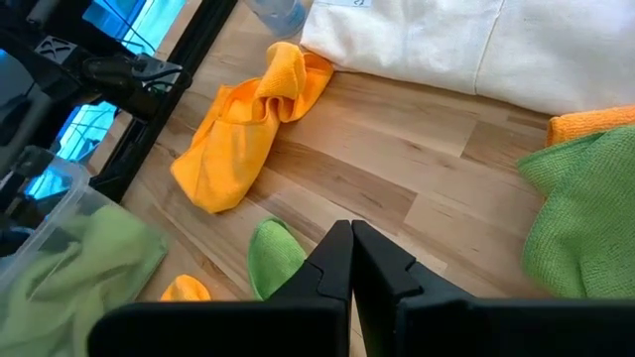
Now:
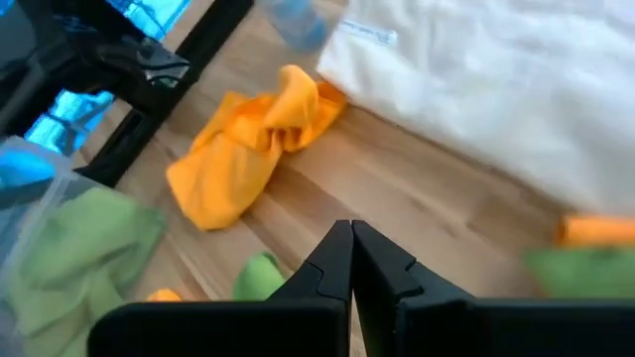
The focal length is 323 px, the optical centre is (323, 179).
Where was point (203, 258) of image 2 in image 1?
[216, 240]
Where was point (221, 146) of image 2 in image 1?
[220, 130]
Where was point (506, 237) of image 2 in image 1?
[502, 158]
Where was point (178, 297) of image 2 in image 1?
[195, 279]
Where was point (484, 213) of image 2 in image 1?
[478, 141]
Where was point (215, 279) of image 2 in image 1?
[230, 256]
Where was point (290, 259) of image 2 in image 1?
[299, 223]
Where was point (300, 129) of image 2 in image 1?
[292, 100]
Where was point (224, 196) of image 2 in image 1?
[229, 176]
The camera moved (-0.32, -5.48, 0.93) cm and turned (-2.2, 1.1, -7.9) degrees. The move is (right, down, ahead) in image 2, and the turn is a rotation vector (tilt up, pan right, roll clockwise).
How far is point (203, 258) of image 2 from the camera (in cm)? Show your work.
Same point in image 1: (216, 240)
Lens distortion: small
Corrected for the turn = (216, 240) rotated by (2.2, -1.1, 7.9) degrees = (203, 212)
Parallax in y = 212 - 258 = -46 px
Pixels from centre = 212 - 179 = 33 px
Depth = (focal length * move down - pixels from centre * move ahead) / parallax = (323 * (-5.48) - 33 * 0.93) / (-46) = (-1770.04 - 30.69) / (-46) = -1800.73 / (-46) = 39.1 cm
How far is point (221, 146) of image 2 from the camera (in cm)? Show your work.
Same point in image 1: (220, 130)
Lens distortion: small
Corrected for the turn = (220, 130) rotated by (2.2, -1.1, 7.9) degrees = (221, 103)
Parallax in y = 103 - 146 = -43 px
Pixels from centre = 103 - 179 = -76 px
Depth = (focal length * move down - pixels from centre * move ahead) / parallax = (323 * (-5.48) - (-76) * 0.93) / (-43) = (-1770.04 - (-70.68)) / (-43) = -1699.36 / (-43) = 39.5 cm
